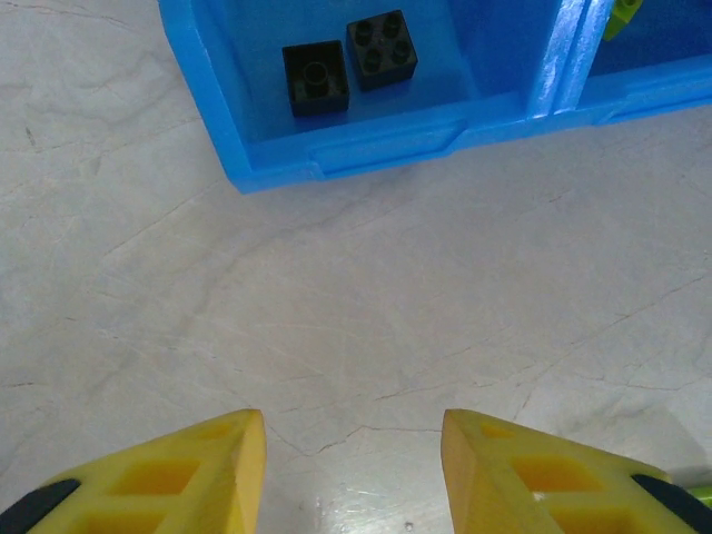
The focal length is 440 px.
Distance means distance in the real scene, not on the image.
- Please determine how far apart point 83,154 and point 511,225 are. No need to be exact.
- 25 cm
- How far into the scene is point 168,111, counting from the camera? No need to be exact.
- 25 cm
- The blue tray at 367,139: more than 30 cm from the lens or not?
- no
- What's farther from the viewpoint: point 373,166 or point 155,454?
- point 373,166
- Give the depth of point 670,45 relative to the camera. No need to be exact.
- 26 cm
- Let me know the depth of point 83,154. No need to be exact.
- 25 cm
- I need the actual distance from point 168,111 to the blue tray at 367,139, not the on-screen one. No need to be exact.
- 13 cm
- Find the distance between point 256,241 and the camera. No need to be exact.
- 25 cm
